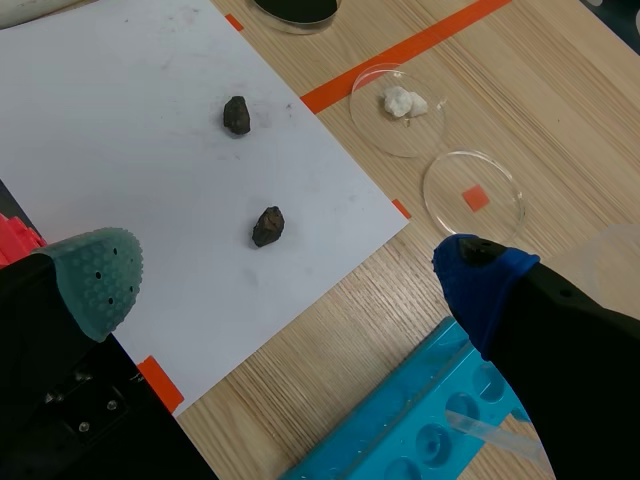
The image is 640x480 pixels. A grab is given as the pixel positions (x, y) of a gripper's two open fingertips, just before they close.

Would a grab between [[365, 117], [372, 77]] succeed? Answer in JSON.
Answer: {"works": false, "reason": "misses"}

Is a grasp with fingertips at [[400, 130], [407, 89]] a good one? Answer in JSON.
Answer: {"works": true}

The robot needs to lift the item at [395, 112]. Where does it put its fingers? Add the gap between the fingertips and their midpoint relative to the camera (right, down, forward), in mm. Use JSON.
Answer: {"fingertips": [[399, 135], [404, 82]], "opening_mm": 60, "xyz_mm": [67, -116, 349]}

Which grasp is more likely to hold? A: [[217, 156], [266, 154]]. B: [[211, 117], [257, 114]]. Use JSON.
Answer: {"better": "B", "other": "misses"}

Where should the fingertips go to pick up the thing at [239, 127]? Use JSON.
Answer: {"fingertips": [[209, 119], [261, 120]]}

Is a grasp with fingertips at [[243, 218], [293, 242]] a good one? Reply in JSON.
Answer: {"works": true}

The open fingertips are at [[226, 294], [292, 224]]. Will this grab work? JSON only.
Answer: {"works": false, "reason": "slips"}

